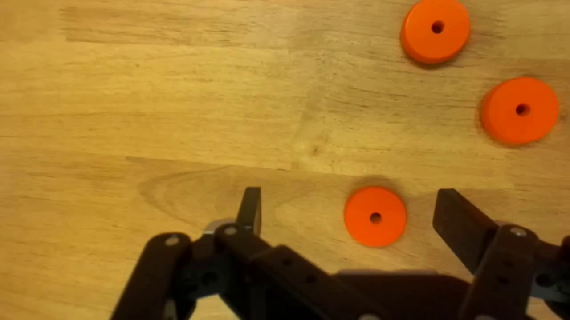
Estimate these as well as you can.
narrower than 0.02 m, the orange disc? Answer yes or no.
no
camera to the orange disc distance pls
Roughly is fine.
Estimated at 0.20 m.
